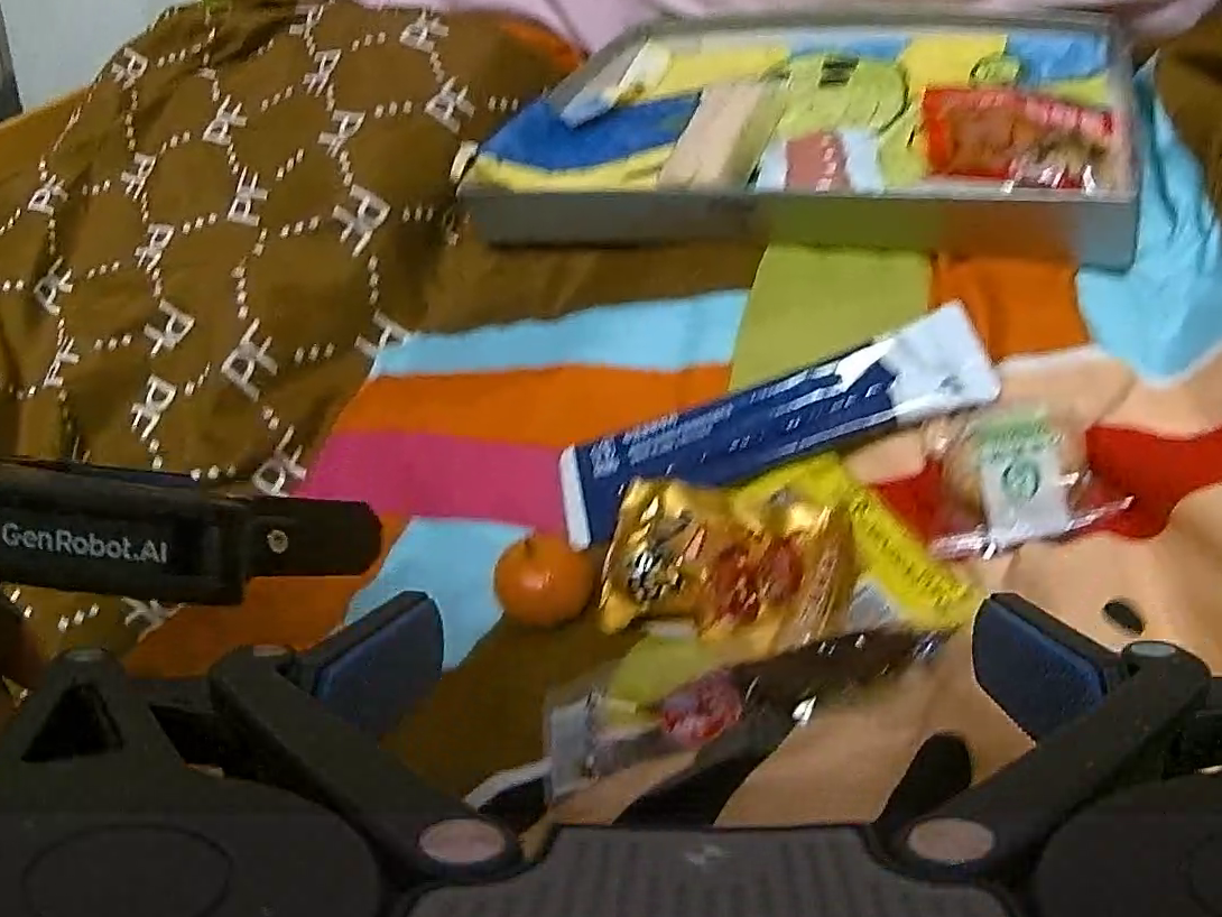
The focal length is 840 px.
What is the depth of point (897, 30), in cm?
52.0
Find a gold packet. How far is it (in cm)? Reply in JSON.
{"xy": [760, 574], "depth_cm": 27.2}
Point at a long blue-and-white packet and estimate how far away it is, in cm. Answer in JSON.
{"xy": [923, 372], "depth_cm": 30.7}
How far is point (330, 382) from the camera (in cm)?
40.0
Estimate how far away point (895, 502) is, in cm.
29.3
